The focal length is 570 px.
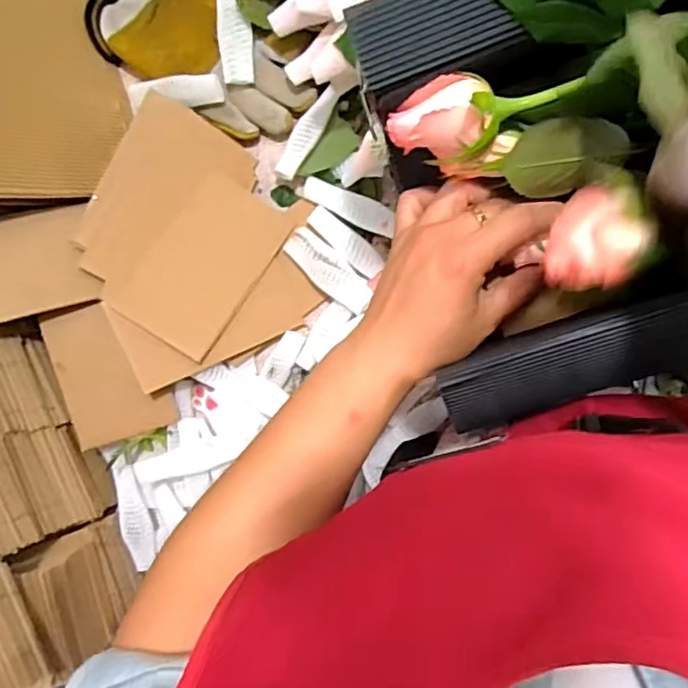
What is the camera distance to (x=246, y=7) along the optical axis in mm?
454

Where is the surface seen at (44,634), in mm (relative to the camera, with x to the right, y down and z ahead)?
(-198, 193, 392)

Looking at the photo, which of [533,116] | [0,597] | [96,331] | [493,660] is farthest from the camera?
[96,331]

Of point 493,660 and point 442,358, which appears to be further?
point 442,358

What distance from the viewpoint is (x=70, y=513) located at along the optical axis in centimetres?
46.0

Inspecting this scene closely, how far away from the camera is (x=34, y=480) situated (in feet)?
1.450

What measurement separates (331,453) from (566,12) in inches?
9.31

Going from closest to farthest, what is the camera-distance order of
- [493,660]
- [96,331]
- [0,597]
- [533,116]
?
[493,660] < [533,116] < [0,597] < [96,331]

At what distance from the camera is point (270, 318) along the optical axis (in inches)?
19.04

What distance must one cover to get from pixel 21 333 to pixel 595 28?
1.486ft

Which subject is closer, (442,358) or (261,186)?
(442,358)

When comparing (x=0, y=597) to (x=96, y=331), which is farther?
(x=96, y=331)

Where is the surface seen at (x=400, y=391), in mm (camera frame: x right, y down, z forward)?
(31, 25, 307)

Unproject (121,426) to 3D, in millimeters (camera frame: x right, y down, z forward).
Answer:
(-181, 67, 480)

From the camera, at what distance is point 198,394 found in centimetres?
49.9

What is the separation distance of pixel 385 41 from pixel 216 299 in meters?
0.258

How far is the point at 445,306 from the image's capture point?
294 millimetres

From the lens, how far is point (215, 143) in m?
0.485

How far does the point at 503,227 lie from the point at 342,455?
5.68 inches

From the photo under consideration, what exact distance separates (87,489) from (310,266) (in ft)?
0.847

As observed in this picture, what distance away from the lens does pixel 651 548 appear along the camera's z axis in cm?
13.6

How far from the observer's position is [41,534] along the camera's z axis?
1.404 ft

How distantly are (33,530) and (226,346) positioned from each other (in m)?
0.187
